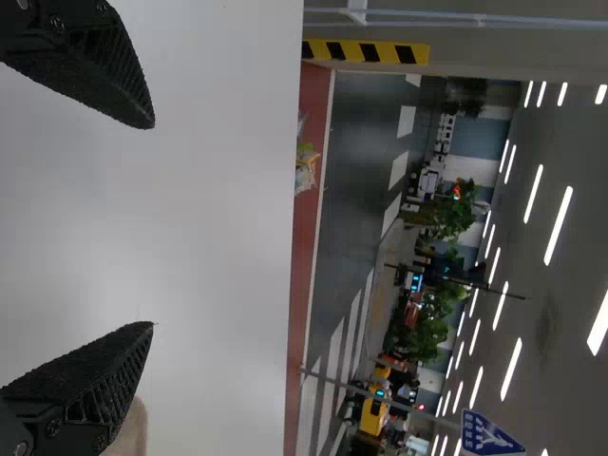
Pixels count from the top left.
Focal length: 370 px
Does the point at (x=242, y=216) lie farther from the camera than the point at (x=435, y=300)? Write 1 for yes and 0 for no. 0
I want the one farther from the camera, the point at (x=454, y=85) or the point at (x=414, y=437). The point at (x=454, y=85)
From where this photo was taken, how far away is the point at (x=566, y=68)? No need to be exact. About 6 ft
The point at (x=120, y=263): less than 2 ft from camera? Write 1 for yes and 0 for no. 1
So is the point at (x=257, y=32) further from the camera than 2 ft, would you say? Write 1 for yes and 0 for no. 0
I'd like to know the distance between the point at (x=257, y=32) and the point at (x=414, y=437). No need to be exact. About 33 ft
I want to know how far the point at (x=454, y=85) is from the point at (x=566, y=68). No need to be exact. About 37 ft
